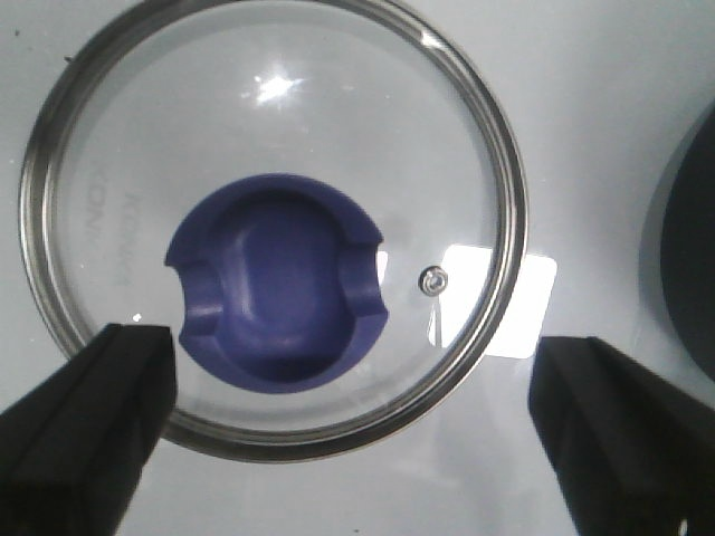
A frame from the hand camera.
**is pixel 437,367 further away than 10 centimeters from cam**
Yes

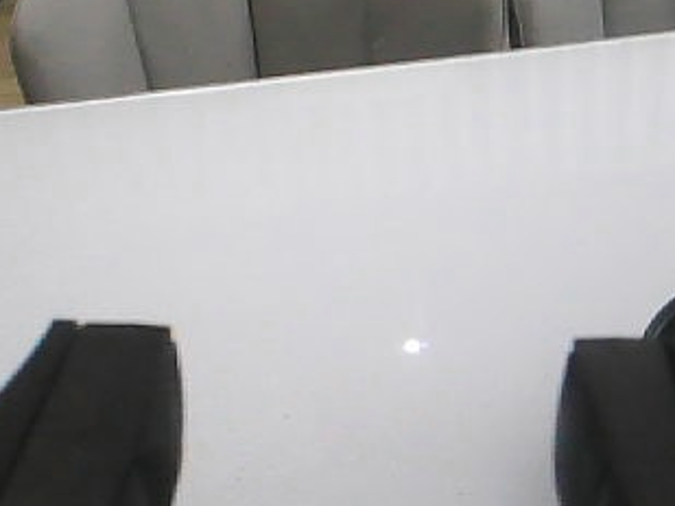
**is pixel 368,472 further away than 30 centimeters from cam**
Yes

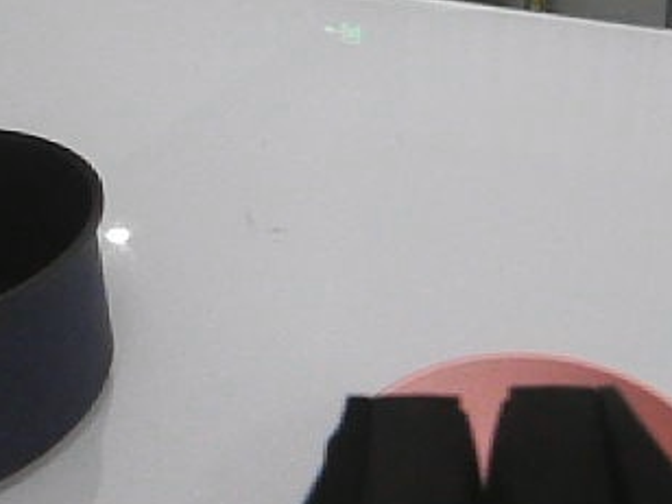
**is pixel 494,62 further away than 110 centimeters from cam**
No

